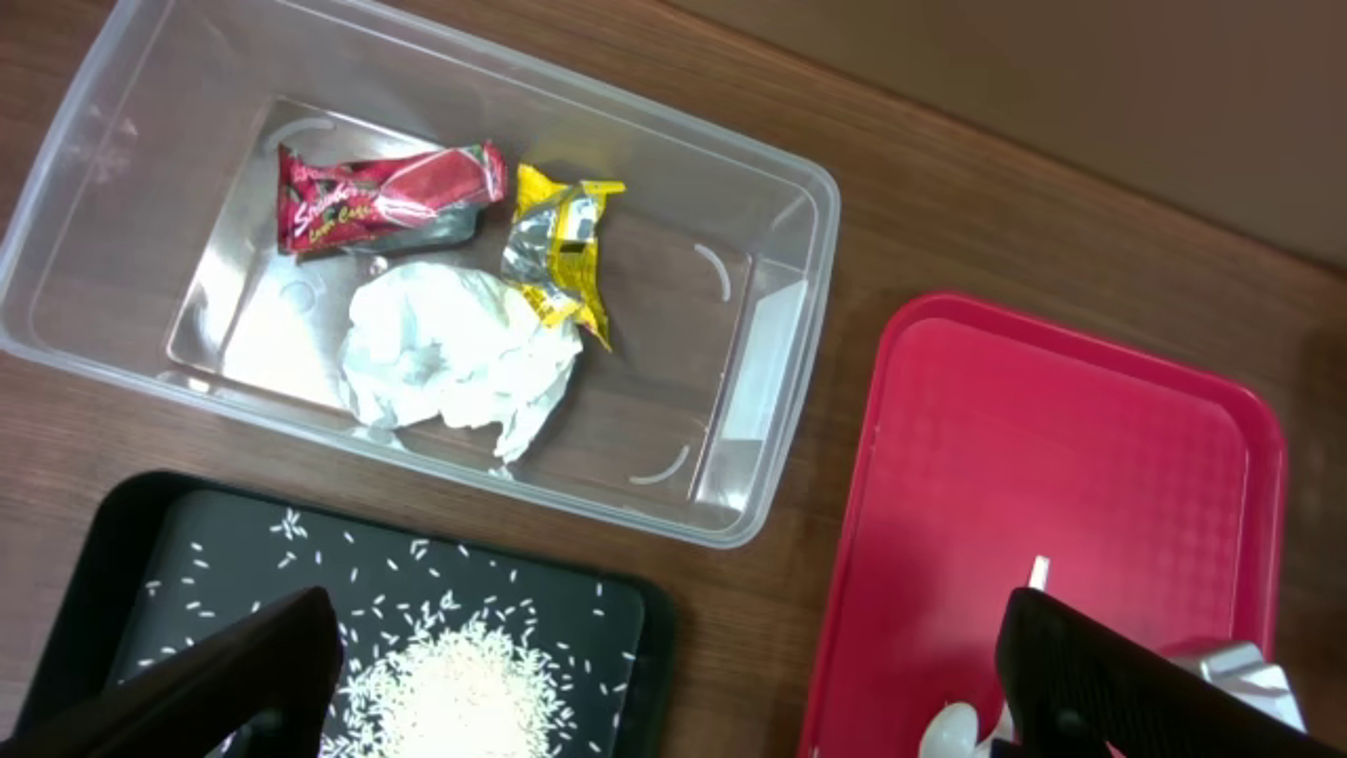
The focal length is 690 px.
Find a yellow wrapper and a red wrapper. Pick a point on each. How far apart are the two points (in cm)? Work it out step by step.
Yellow wrapper: at (550, 266), depth ~ 35.0 cm
Red wrapper: at (348, 203), depth ~ 34.8 cm
Gap in the image plane ~ 10.8 cm
Depth gap = 35.0 - 34.8 = 0.2 cm
Straight-line distance = sqrt(gap in the image plane**2 + depth gap**2) = sqrt(10.8**2 + 0.2**2) = 10.8 cm
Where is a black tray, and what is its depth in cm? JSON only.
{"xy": [175, 519], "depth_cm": 34.1}
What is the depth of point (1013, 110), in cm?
43.5
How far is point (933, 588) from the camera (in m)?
0.411
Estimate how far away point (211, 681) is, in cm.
7.0
